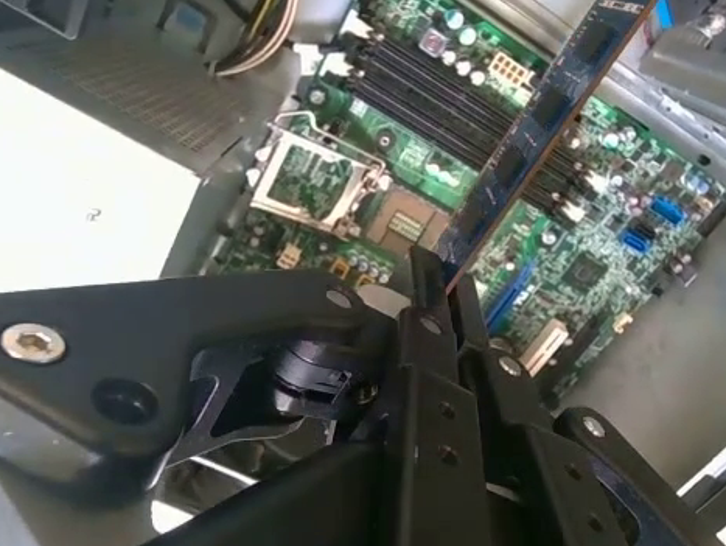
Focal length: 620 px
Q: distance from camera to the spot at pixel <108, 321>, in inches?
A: 3.2 inches.
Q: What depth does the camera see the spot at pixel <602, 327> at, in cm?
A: 38.6 centimeters.
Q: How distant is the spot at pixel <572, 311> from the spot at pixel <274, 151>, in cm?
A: 20.7 centimeters.
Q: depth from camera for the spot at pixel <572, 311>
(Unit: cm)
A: 38.2 centimeters.
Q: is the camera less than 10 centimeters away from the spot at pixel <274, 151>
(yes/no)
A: No.
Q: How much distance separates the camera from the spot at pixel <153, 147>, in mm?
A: 217 millimeters.
